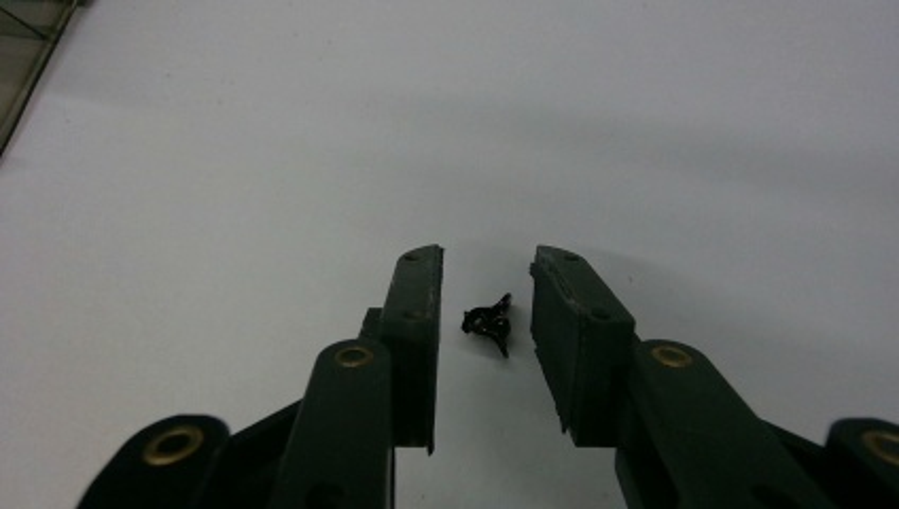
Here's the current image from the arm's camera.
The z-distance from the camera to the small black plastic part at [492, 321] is 119 mm.
